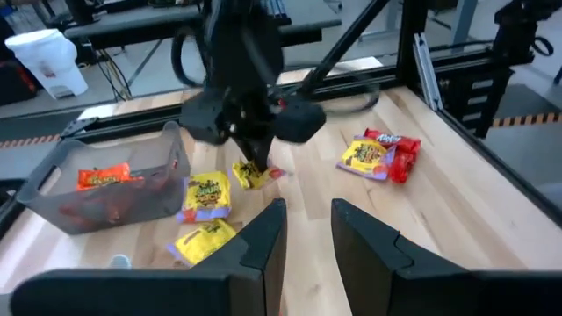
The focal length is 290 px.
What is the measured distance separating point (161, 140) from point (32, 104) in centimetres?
364.7

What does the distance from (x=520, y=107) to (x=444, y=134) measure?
202.0cm

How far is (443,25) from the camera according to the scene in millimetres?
3199

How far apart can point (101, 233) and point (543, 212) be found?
572 millimetres

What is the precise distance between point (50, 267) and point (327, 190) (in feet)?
1.25

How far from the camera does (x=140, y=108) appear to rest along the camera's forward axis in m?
0.67

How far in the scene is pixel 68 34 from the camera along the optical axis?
0.80m

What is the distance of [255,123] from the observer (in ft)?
1.05

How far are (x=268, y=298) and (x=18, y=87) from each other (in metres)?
4.24

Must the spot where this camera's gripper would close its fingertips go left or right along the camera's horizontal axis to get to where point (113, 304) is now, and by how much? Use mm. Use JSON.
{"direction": "left", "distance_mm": 32}

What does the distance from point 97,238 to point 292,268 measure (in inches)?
10.98

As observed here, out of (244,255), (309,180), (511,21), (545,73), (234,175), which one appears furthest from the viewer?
(545,73)

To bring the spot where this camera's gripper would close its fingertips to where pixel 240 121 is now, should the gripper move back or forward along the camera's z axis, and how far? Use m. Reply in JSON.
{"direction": "forward", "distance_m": 0.193}

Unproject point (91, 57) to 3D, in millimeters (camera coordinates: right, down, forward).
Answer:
(-612, -329, 899)

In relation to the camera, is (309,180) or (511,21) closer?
(309,180)

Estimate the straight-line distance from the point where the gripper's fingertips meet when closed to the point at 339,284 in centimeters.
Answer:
22.8

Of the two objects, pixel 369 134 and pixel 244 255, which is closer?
pixel 244 255

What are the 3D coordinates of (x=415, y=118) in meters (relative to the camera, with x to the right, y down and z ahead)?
(0.239, -0.075, 0.511)

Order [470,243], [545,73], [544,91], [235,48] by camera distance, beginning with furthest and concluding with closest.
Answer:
1. [545,73]
2. [544,91]
3. [470,243]
4. [235,48]

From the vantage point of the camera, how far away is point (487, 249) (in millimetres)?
308

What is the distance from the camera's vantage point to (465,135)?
460 millimetres

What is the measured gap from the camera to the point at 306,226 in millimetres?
364

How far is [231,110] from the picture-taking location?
11.30 inches

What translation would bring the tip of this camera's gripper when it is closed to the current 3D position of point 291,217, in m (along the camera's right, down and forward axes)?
(0.000, 0.056, 0.269)

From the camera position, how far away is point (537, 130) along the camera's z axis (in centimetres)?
170.7

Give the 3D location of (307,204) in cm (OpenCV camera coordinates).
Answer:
(3.3, 6.1, 39.1)

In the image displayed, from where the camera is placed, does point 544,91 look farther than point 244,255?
Yes
